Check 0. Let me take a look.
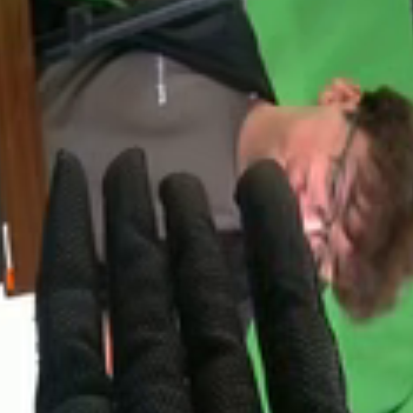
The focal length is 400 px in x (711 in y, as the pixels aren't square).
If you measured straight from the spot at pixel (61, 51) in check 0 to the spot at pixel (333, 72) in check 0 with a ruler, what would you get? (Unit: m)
Approximately 1.19 metres.
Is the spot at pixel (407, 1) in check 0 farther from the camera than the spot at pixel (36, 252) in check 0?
Yes.
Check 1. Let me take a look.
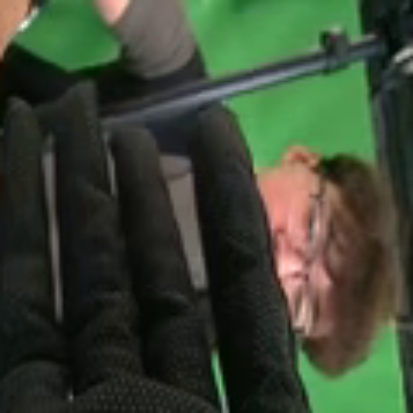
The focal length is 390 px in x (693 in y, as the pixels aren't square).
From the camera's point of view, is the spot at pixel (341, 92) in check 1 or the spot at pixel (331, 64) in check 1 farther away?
The spot at pixel (341, 92) in check 1.
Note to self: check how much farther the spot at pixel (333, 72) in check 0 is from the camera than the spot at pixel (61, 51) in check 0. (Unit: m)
Approximately 0.98 metres.
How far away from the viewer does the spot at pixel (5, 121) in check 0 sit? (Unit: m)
Approximately 0.41 metres.
